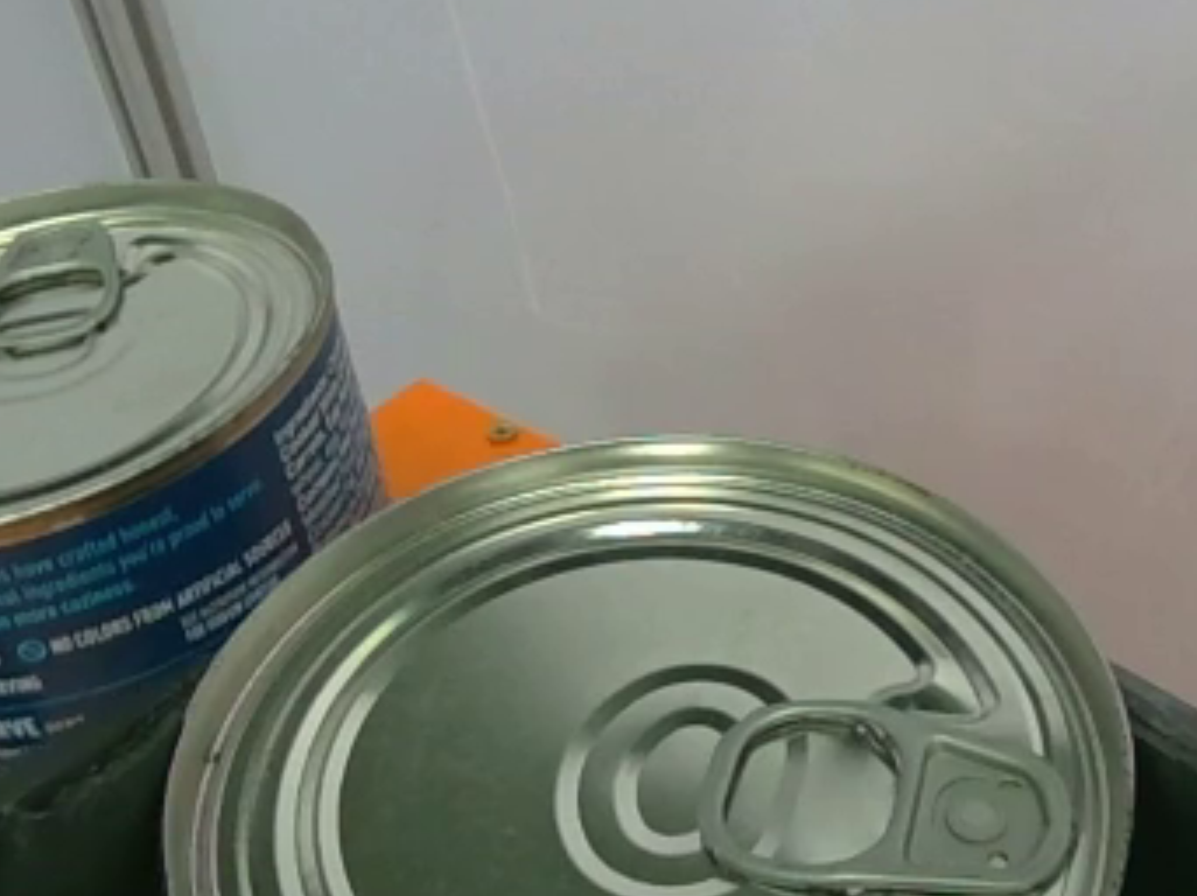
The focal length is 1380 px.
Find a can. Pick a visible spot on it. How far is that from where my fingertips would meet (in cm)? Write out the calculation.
Where the fingertips would meet: pixel (650, 684), depth ≈ 14.9 cm
Can: pixel (649, 827), depth ≈ 11.0 cm
Forward = object depth − fingertip depth = 11.0 − 14.9 = -3.9 cm
Right of the fingertips ≈ 0.0 cm
Down from the fingertips ≈ 0.7 cm
Total distance = √(forward² + right² + down²) = √((-3.9)² + 0.0² + 0.7²) = 4.0 cm
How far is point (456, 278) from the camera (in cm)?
61.5
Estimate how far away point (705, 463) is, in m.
0.145
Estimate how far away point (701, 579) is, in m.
0.134
